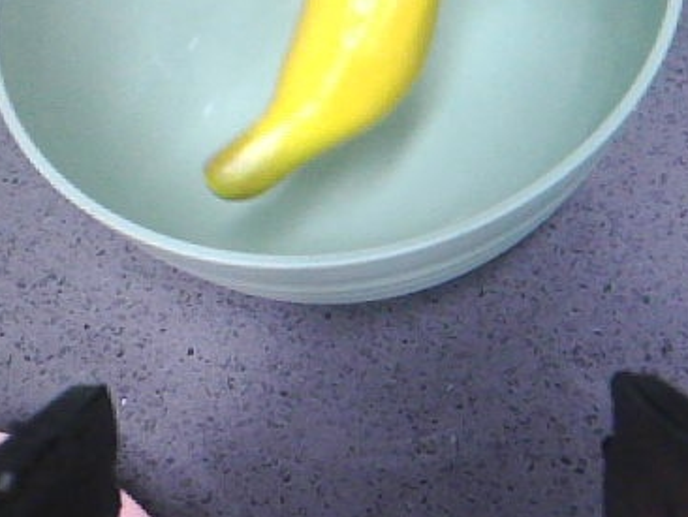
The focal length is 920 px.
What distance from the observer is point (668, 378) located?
28.7 centimetres

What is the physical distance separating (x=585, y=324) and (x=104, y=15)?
184mm

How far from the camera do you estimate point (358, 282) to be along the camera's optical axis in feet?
0.76

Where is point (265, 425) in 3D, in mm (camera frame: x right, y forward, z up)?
(-25, 296, -53)

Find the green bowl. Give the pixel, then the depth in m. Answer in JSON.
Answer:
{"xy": [128, 19], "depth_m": 0.307}

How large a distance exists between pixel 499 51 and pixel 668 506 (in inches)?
9.81

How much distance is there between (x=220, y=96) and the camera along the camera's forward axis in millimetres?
334

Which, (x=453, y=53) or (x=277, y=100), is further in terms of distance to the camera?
(x=453, y=53)

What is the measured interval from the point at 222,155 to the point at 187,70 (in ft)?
0.24

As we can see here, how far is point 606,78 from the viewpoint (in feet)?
0.87

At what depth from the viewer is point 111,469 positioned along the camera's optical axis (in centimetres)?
11.2

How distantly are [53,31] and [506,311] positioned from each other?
165mm

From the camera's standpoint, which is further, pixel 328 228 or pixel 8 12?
pixel 328 228

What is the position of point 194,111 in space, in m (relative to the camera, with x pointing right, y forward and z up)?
(-0.053, 0.325, 0.052)

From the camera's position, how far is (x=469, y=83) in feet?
1.08

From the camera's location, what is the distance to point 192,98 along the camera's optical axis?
32.6cm

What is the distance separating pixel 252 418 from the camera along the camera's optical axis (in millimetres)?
297

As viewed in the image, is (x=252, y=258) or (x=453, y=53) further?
(x=453, y=53)
